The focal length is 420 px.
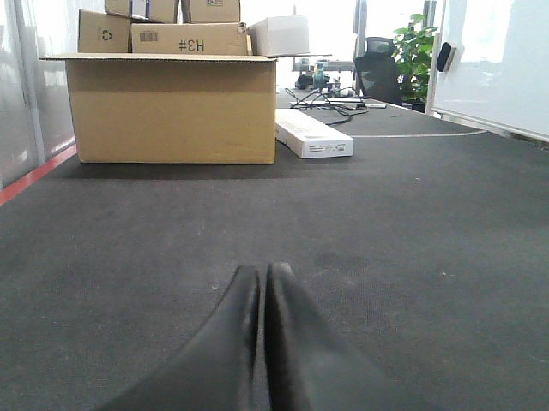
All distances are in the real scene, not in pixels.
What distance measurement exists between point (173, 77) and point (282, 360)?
0.90 m

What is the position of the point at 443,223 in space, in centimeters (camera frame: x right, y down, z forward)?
(27.8, 5.8, 67.3)

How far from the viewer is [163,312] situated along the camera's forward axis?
0.44 meters

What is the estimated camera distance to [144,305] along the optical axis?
0.45 m

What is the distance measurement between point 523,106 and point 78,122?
1.26 m

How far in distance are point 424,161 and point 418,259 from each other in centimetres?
55.7

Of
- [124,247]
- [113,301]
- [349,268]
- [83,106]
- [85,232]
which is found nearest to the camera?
[113,301]

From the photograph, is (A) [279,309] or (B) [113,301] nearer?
(A) [279,309]

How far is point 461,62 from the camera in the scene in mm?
1638

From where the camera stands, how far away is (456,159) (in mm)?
1073

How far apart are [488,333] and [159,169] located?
0.73 meters

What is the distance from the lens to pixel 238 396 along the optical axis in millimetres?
61

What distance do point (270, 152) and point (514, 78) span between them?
0.88m

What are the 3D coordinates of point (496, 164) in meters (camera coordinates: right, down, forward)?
(0.548, -0.052, 1.027)

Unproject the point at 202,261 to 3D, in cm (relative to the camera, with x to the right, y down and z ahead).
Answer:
(-8.4, 9.7, 54.3)

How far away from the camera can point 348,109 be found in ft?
6.49

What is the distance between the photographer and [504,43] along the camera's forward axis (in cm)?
139.3

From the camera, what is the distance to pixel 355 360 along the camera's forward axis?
0.07m

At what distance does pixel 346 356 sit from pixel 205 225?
0.59m

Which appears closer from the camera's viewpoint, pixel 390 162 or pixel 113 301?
pixel 113 301

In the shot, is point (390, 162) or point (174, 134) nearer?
point (174, 134)

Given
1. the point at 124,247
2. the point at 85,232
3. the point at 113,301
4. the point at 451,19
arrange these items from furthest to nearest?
the point at 451,19 → the point at 85,232 → the point at 124,247 → the point at 113,301

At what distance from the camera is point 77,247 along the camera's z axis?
0.58m
